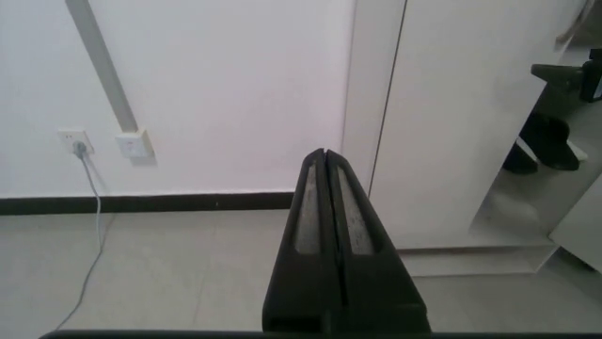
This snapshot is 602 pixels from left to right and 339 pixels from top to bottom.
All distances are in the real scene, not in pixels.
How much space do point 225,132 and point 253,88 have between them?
0.389 ft

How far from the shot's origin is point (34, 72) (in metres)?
0.564

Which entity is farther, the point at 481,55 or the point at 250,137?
the point at 250,137

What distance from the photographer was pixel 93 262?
2.249ft

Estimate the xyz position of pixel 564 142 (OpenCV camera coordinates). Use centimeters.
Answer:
(46.1, -5.3, 51.6)

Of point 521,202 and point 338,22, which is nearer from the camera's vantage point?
point 338,22

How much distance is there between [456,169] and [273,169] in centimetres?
40.2

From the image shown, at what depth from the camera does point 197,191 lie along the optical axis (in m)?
0.757

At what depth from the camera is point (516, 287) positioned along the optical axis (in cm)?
66.8

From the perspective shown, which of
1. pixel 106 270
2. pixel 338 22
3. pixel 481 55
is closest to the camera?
pixel 481 55

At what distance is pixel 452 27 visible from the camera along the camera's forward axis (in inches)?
13.15

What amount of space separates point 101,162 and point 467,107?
74.1cm

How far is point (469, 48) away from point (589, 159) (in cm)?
36.9

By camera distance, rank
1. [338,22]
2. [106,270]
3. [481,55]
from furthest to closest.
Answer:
[106,270], [338,22], [481,55]

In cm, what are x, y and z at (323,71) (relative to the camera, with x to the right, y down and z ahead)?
(4.6, -19.8, 58.8)

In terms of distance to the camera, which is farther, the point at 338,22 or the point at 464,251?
the point at 464,251

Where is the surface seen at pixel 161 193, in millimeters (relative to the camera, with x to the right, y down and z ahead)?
(-343, 50, 755)

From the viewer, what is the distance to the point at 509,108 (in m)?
0.404

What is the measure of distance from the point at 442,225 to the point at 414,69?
32.2 centimetres

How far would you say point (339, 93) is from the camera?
61.6cm

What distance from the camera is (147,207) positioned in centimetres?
76.5

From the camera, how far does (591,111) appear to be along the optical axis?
1.704ft

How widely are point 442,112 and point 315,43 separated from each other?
0.274 m
